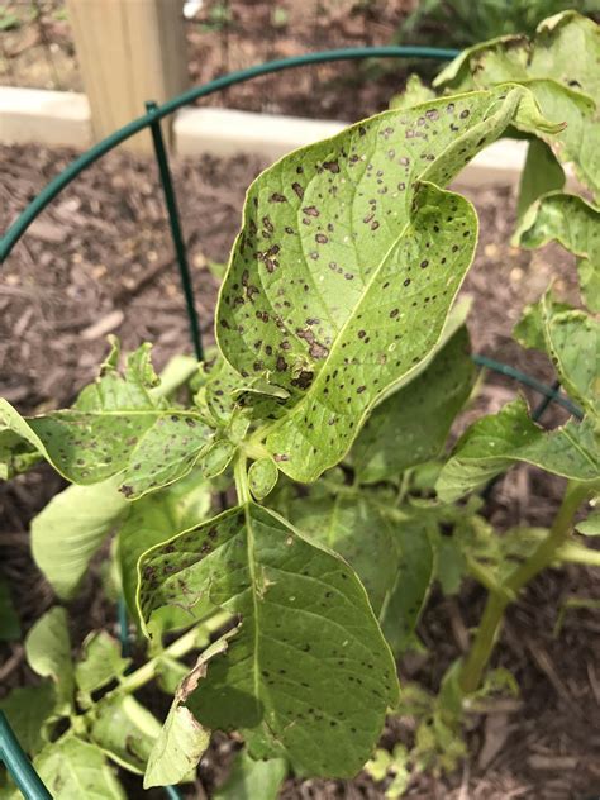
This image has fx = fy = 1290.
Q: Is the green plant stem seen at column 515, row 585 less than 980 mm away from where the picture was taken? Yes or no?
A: yes
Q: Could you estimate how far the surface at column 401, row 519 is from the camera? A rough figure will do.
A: 472 mm
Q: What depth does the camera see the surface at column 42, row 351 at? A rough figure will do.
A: 688 mm
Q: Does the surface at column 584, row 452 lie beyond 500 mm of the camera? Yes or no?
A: no
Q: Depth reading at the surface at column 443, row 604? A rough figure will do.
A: 606 mm
